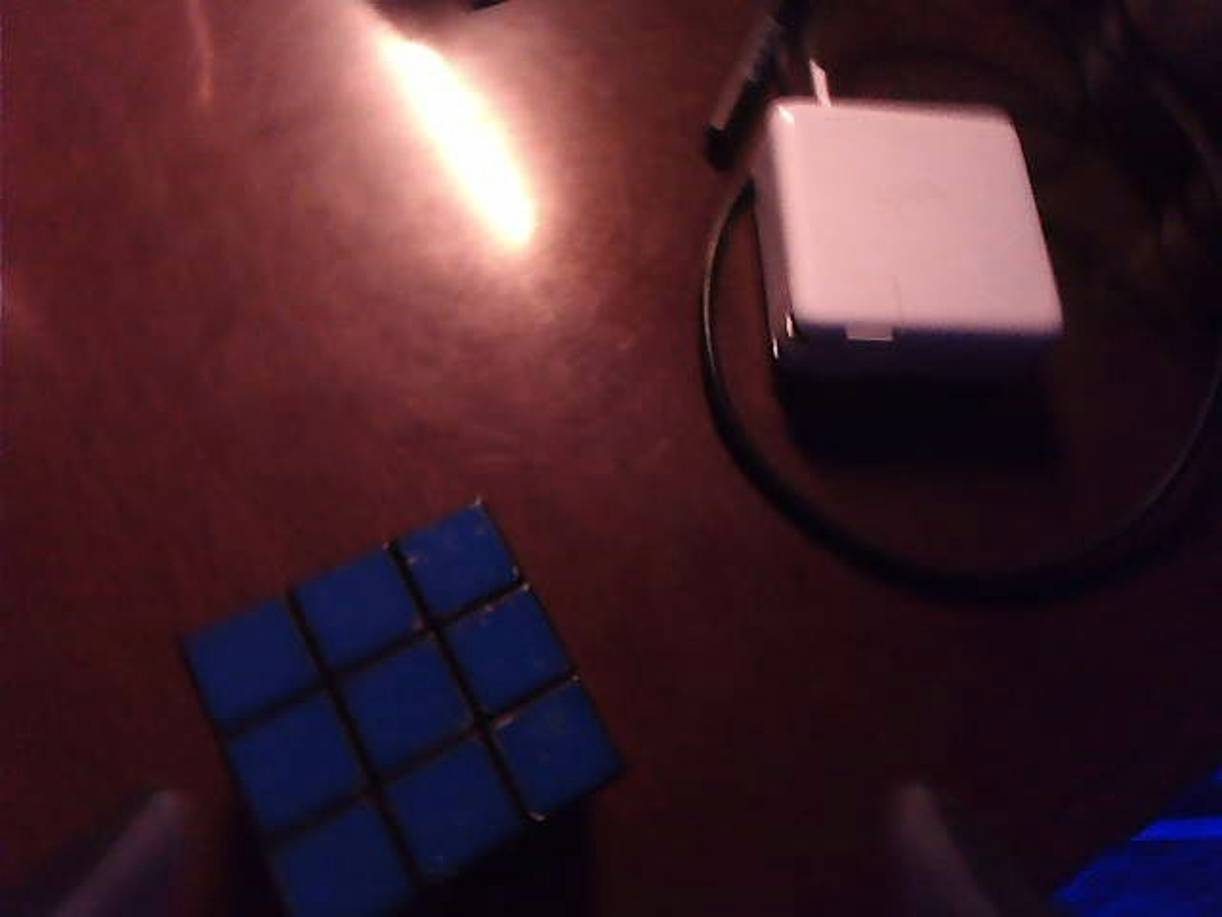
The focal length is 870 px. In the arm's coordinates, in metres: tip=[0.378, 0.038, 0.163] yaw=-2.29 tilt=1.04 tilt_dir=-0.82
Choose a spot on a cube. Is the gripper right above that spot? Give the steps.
Cube: at (403, 709)
Where the gripper would land: (513, 831)
Offset right in the picture ≈ -0.020 m
Offset up in the picture ≈ 0.018 m
Picture right, in the arm's axes = (cos(yaw), sin(yaw)) = (cos(-2.29), sin(-2.29)) = (-0.659, -0.752)
Picture up, in the arm's axes = (-sin(yaw), cos(yaw)) = (0.752, -0.659)
Move = offset right × picture right + offset up × picture up = -0.020 × (-0.659, -0.752) + 0.018 × (0.752, -0.659) = (0.027, 0.003) m
Target = tip + move = (0.378, 0.038) + (0.027, 0.003) = (0.405, 0.041) m
Length of the move = √(0.027² + 0.003²) = 0.027 m
Lined up (within 0.02 m)? 0.027 ≥ 0.02, so no
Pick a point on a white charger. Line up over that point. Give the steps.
White charger: at (907, 218)
Where the gripper would land: (513, 831)
Offset right in the picture ≈ 0.099 m
Offset up in the picture ≈ 0.166 m
Picture right, in the arm's axes = (cos(yaw), sin(yaw)) = (cos(-2.29), sin(-2.29)) = (-0.659, -0.752)
Picture up, in the arm's axes = (-sin(yaw), cos(yaw)) = (0.752, -0.659)
Move = offset right × picture right + offset up × picture up = 0.099 × (-0.659, -0.752) + 0.166 × (0.752, -0.659) = (0.060, -0.184) m
Target = tip + move = (0.378, 0.038) + (0.060, -0.184) = (0.438, -0.146) m
Length of the move = √(0.060² + (-0.184)²) = 0.194 m
Already lined up (within 0.02 m)? 0.194 ≥ 0.02, so no
